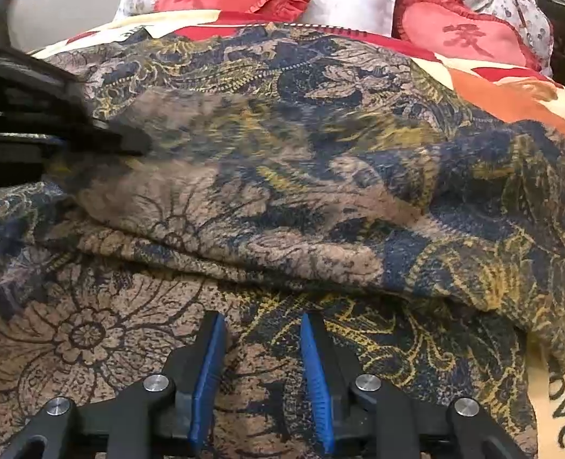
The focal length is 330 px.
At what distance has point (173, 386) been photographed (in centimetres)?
7.1

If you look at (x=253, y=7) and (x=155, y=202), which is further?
(x=253, y=7)

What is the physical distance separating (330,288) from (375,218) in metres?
0.034

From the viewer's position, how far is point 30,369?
99mm

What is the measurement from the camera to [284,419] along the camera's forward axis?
0.097 m

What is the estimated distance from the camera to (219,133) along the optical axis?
0.185 m

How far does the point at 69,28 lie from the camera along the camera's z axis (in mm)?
1031

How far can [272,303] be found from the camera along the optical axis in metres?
0.128

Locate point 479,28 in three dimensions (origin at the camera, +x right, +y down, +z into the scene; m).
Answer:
(0.486, -0.489, 0.588)

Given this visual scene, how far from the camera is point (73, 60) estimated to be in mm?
245

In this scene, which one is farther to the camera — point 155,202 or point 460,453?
point 155,202

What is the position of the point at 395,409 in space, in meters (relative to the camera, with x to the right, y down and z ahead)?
(0.026, 0.041, 0.065)

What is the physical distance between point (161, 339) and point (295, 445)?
6.3 centimetres

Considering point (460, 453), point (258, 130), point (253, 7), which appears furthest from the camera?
point (253, 7)

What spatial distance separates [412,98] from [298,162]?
10.1cm

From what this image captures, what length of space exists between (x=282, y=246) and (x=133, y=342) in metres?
0.071

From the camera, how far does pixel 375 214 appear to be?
133mm

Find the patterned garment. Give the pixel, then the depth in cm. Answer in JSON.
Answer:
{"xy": [265, 175], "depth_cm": 15.8}
